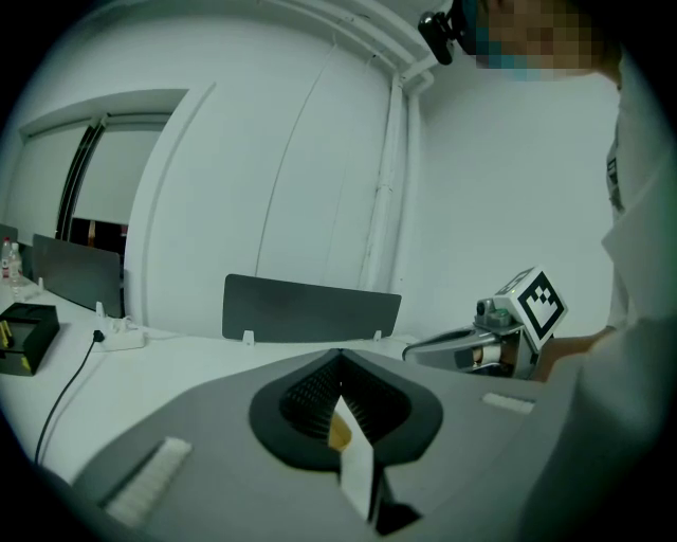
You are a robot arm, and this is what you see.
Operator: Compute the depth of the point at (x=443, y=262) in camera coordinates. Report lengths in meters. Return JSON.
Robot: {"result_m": 0.819}
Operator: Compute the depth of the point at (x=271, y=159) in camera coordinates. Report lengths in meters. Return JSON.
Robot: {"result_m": 0.575}
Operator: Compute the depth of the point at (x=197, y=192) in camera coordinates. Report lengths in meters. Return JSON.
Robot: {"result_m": 0.457}
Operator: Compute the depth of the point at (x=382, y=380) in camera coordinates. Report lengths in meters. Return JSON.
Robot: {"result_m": 0.061}
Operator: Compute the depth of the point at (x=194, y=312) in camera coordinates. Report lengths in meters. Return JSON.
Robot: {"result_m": 0.493}
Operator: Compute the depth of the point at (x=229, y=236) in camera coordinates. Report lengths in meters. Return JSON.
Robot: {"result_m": 0.540}
